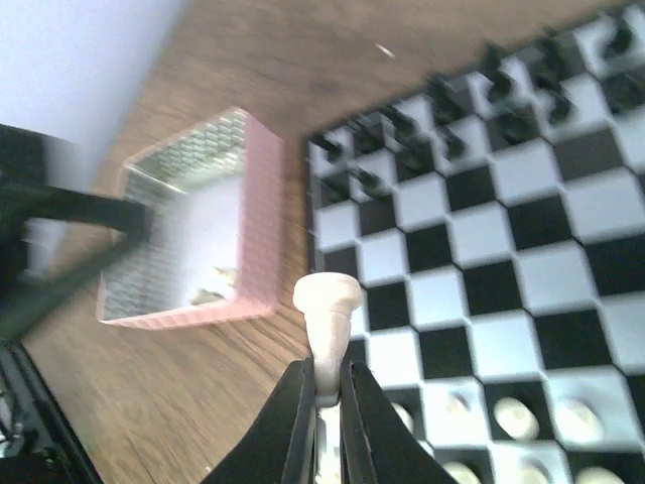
Tell me how far into the scene the spot at x=561, y=202 sits, measured from the camera. [mm] No need to be exact. Return JSON.
=> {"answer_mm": 214}
At what distance from the camera does the spot at x=485, y=266 appear? [mm] No need to be exact. Return JSON.
=> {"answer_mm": 225}
The spot at x=614, y=278 and the spot at x=132, y=445: how much farther off is the second one? [mm] No need to be exact. Return JSON.
=> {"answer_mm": 166}
What is the distance between the camera and the spot at x=118, y=112? [mm] No need to be exact. Return JSON.
=> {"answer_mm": 611}
Between the spot at x=614, y=278 and the spot at x=561, y=202, what's the distance? [mm] No need to be exact. Return JSON.
=> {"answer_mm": 47}
depth from camera for the spot at x=118, y=64
[mm] No need to be exact. Return JSON.
=> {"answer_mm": 589}
Does the gap between the lens and the spot at x=119, y=79 exceed 300mm? Return JSON.
=> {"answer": true}
If you measured straight from the spot at x=118, y=112 to the spot at x=485, y=266 with a ruler, what would you get? [mm] No need to be exact. Return JSON.
=> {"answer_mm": 604}
